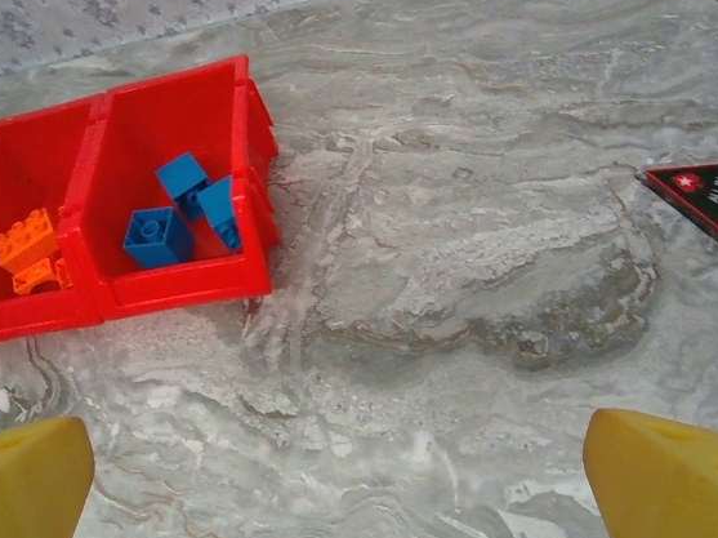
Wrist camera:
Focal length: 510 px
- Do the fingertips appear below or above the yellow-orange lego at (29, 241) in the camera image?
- Below
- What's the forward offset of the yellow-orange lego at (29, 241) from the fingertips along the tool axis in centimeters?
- 28.4 centimeters
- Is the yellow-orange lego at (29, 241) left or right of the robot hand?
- Left
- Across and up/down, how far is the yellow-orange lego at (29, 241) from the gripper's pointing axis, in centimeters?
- Left 23.6 centimeters / down 8.9 centimeters
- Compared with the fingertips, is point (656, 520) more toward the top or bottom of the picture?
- Bottom
